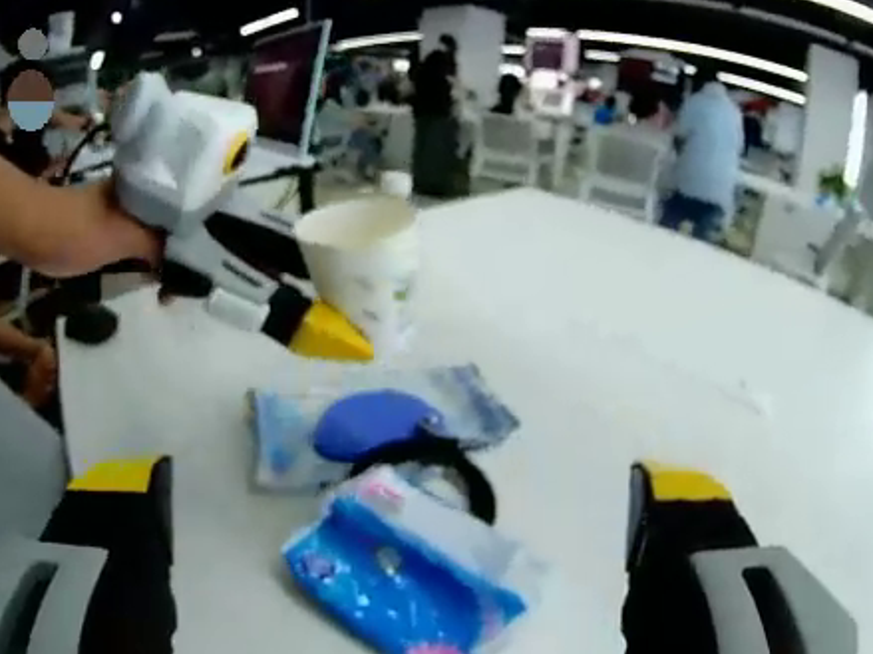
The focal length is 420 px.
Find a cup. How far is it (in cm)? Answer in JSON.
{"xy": [358, 287], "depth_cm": 22.0}
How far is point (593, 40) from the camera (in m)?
4.595
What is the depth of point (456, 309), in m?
0.541
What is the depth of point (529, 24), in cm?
490.8
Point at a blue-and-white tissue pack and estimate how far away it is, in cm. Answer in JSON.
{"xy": [410, 571], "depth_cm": 20.4}
